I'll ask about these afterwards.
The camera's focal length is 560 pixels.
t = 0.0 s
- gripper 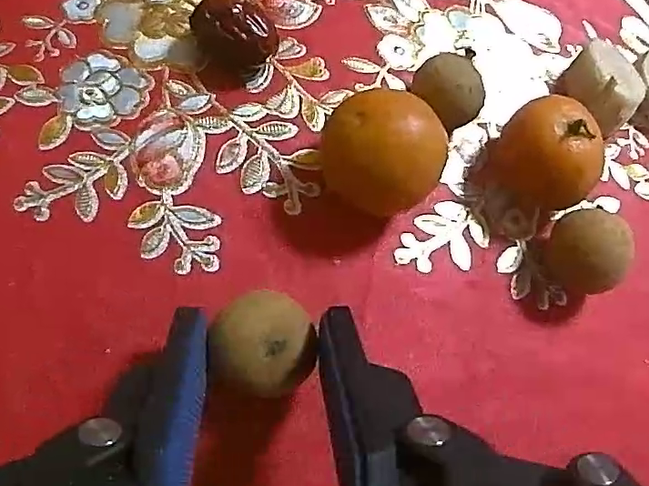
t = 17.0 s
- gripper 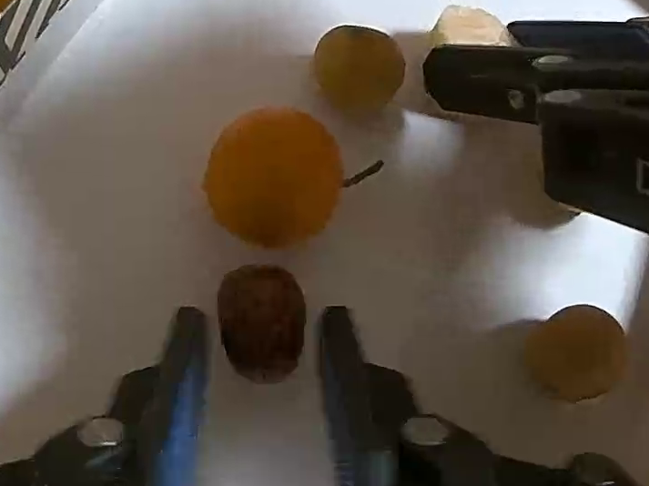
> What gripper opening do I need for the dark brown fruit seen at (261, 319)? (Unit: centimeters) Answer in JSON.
{"answer_cm": 1.9}
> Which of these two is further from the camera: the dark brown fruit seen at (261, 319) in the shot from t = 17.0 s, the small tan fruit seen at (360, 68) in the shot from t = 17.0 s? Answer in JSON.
{"answer": "small tan fruit"}
